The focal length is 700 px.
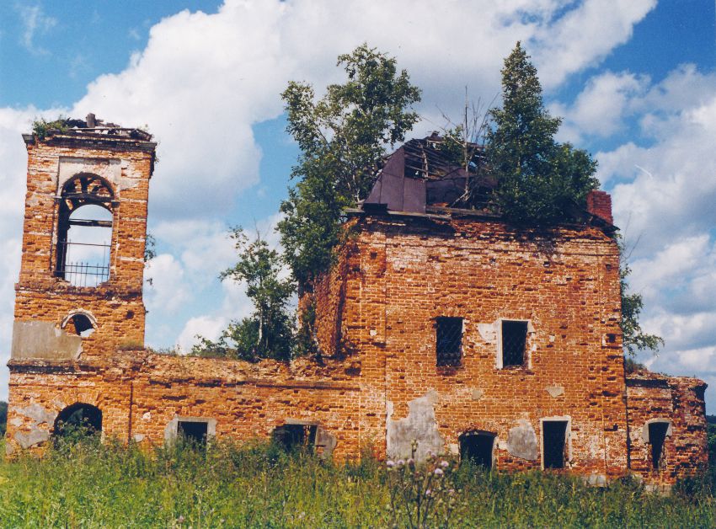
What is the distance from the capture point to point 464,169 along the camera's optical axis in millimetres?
17062

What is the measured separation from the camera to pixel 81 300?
14.6 metres

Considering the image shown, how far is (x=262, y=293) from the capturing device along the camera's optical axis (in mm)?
18094

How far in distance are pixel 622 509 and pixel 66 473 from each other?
317 inches

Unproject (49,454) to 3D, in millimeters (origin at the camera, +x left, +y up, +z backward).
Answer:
(5318, -3272, -12008)

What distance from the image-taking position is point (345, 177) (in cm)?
1900

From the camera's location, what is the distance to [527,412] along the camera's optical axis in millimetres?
14266

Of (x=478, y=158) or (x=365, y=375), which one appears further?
(x=478, y=158)

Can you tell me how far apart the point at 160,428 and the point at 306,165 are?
864 centimetres

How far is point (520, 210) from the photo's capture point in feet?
48.9

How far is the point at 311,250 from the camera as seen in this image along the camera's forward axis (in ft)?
54.2

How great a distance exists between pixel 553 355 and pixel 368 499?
703 centimetres

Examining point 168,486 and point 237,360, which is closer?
point 168,486

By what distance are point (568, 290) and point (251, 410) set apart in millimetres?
7136

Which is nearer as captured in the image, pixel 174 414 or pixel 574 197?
pixel 174 414

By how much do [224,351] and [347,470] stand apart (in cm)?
684

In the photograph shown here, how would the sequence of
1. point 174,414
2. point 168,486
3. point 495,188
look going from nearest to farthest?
point 168,486, point 174,414, point 495,188

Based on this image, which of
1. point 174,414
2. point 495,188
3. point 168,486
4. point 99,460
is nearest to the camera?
point 168,486

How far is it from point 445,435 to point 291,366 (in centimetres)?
334

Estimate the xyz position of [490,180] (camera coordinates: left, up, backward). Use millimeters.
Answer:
(-3054, 1929, -16047)

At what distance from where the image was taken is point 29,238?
14.8m

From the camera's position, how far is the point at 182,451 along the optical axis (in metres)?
11.9

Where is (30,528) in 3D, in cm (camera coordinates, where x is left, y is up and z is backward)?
(325, -262, -693)
